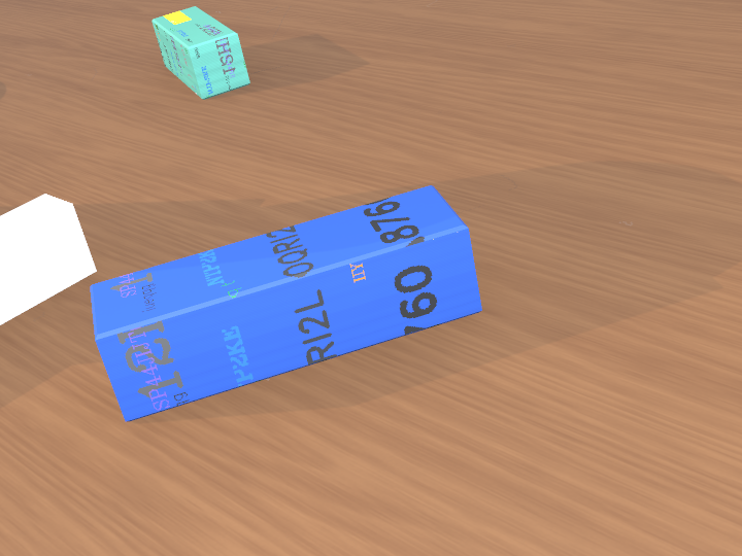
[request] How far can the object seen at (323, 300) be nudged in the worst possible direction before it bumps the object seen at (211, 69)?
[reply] 18.2 centimetres
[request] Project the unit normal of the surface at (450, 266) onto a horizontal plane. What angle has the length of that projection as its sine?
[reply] 90 degrees
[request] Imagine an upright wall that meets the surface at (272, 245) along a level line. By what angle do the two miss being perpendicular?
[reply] 0 degrees
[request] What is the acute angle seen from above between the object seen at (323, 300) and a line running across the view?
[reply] 15 degrees
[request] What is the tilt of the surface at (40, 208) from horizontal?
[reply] 0 degrees
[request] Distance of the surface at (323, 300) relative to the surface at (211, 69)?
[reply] 20.9 centimetres
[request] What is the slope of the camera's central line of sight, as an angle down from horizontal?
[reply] 29 degrees
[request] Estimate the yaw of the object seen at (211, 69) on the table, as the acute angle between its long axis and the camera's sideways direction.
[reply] 65 degrees
